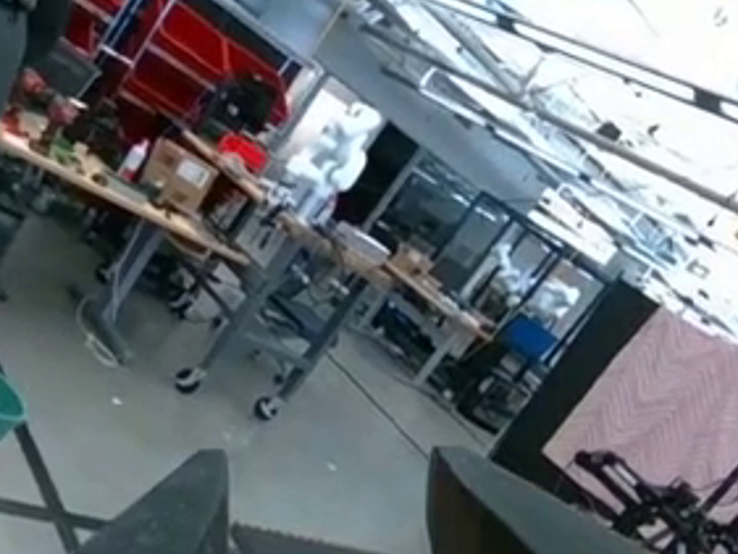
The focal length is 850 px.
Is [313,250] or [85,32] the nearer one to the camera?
[313,250]

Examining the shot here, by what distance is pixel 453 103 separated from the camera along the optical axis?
5.519m

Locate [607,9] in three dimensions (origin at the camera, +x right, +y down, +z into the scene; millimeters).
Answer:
(1269, -1450, 4970)

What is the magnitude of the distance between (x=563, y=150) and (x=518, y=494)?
5542mm

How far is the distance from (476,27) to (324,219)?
2.197 meters

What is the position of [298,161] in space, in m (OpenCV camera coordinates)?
(-0.326, -0.504, 3.777)

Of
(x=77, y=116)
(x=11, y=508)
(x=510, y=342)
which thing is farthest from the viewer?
(x=510, y=342)

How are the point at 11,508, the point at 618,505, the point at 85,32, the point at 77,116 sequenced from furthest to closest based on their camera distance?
the point at 85,32
the point at 77,116
the point at 618,505
the point at 11,508

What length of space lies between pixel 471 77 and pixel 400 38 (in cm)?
50.7

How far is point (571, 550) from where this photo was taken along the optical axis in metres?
0.076

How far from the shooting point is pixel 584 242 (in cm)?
540.8

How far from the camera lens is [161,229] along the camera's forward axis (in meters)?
3.539

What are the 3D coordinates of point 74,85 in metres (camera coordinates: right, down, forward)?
(-1.199, -0.780, 3.367)

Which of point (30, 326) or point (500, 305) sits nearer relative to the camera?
point (30, 326)

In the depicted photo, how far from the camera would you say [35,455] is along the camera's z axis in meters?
2.587

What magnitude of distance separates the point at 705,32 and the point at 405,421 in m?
2.772

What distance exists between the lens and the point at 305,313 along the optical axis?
477.3 cm

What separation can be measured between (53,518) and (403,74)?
389.5cm

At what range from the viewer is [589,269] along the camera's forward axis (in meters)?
5.394

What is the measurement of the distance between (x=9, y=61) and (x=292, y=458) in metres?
3.758

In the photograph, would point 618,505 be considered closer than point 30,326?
Yes

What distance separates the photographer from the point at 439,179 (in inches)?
217.40

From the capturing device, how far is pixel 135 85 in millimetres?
4814
